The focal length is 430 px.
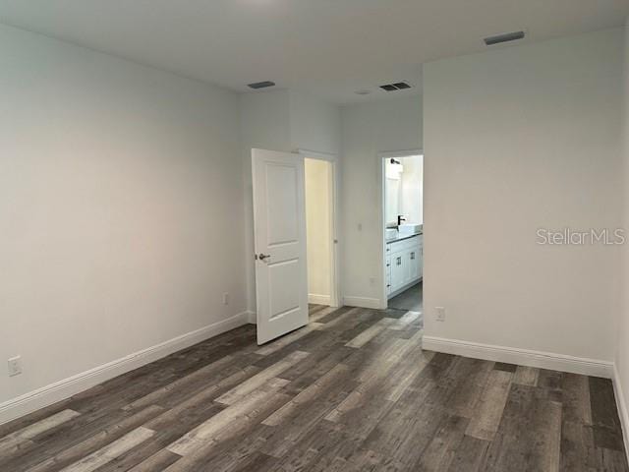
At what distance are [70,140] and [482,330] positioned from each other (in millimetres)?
3797

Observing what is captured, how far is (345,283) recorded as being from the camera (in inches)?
235

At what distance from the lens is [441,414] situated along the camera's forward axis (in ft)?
9.60

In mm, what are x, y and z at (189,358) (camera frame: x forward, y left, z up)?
(4074, 1192, -1164)

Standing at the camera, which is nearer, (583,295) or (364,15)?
(364,15)

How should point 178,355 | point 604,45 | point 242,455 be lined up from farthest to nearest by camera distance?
point 178,355 > point 604,45 > point 242,455

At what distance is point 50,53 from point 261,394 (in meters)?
3.00

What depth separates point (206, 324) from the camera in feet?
15.2

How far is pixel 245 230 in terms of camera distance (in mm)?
5117

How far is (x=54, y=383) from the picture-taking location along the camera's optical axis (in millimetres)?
3227

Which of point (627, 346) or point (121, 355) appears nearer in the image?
point (627, 346)

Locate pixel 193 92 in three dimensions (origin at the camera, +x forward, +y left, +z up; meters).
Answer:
(4.37, 1.24, 1.46)

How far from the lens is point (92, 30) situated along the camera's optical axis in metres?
3.05

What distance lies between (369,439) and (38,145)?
10.0 ft

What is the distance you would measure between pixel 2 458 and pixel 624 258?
165 inches

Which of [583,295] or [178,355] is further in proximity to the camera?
[178,355]

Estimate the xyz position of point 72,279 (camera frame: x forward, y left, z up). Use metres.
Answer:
(3.34, 1.89, -0.34)

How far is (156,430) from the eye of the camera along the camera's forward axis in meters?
2.81

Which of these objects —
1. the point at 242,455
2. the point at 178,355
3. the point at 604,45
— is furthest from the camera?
the point at 178,355

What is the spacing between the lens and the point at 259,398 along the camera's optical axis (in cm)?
322

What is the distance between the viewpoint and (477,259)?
3.83 m

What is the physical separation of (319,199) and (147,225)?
2.61m

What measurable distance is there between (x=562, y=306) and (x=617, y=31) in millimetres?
2143
